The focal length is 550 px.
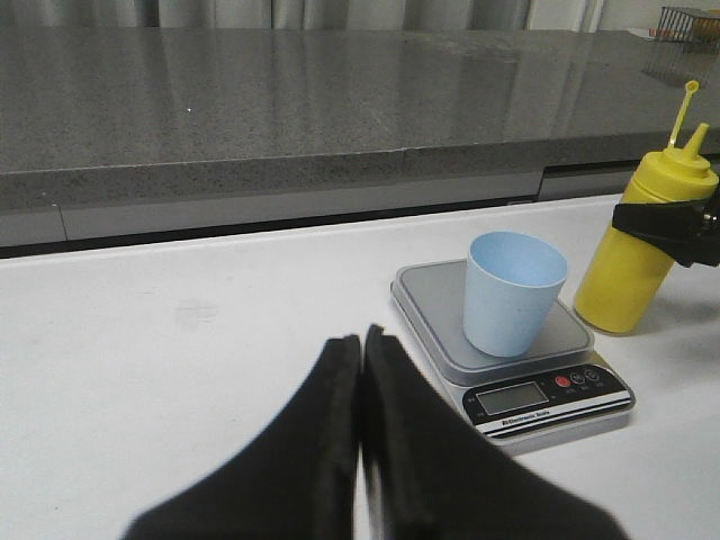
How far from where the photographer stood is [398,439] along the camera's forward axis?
0.08 meters

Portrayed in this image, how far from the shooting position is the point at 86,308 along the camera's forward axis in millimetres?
523

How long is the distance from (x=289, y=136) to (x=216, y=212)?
0.12 m

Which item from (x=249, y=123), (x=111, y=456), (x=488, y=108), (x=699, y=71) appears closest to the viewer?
(x=111, y=456)

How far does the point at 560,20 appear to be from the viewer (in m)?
1.33

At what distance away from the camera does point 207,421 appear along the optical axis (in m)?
0.42

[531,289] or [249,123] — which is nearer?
[531,289]

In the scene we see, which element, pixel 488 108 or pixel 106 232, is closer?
pixel 106 232

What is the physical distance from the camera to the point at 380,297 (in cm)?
56.8

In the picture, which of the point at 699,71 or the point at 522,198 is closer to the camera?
the point at 522,198

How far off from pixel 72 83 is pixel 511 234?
25.14 inches

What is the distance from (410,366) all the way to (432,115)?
686mm

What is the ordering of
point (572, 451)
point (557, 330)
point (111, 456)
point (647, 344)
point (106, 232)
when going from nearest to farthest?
1. point (111, 456)
2. point (572, 451)
3. point (557, 330)
4. point (647, 344)
5. point (106, 232)

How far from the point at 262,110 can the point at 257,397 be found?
41.0 cm

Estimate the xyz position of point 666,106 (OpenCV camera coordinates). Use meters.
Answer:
(0.474, -0.215, 0.864)

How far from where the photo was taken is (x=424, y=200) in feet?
2.36

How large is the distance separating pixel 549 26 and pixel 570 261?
89.4 cm

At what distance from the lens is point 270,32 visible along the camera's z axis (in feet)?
3.65

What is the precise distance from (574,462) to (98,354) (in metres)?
0.39

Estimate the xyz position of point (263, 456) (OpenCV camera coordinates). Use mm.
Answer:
(-13, 28, 73)

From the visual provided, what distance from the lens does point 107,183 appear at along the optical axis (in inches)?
22.25

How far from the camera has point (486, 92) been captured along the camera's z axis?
2.829 ft

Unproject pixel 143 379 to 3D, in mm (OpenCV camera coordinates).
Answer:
(-178, 110, 455)
